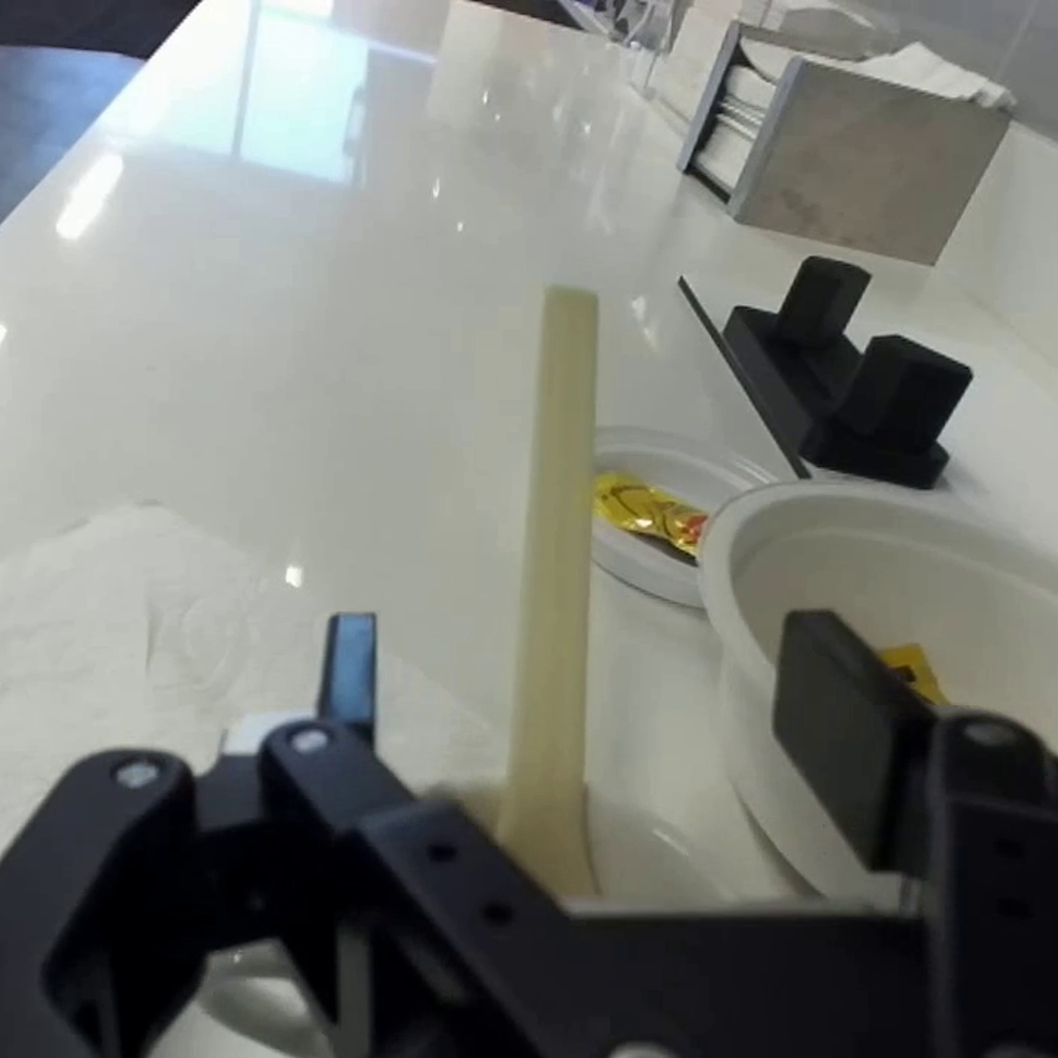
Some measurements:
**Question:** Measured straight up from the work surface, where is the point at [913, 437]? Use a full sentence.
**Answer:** Relative to the work surface, the height of the point at [913, 437] is 2.4 centimeters.

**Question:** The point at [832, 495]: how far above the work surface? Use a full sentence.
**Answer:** The point at [832, 495] is 5.6 centimeters above the work surface.

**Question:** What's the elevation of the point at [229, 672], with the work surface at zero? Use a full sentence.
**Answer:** Measured up from the work surface, the point at [229, 672] is at 0.0 centimeters.

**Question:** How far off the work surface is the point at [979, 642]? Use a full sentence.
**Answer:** The point at [979, 642] is 2.9 centimeters above the work surface.

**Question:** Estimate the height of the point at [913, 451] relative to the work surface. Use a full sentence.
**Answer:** Measured up from the work surface, the point at [913, 451] is at 1.8 centimeters.

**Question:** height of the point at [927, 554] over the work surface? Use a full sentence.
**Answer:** The point at [927, 554] is 4.6 centimeters above the work surface.

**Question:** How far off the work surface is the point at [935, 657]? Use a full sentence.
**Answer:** The point at [935, 657] is 2.0 centimeters above the work surface.

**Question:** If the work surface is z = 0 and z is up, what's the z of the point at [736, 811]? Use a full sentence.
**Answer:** Measured up from the work surface, the point at [736, 811] is at 0.0 centimeters.

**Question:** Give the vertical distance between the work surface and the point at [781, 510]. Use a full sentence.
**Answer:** Measured up from the work surface, the point at [781, 510] is at 5.4 centimeters.

